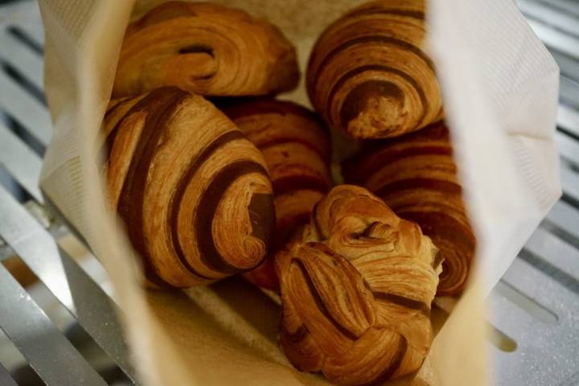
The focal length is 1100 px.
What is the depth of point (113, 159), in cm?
48.9
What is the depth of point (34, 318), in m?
0.538
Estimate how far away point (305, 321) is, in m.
0.483
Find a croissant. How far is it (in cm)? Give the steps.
Position in the image: (186, 188)
Edges: (137, 96), (232, 273)
Size in pixels = sqrt((232 - 137)^2 + (273 - 96)^2) = 201 px
Real size ≈ 9.0 cm
Distance = focal length * real size / size in pixels = 1100 * 9.0 / 201 = 49.3 cm
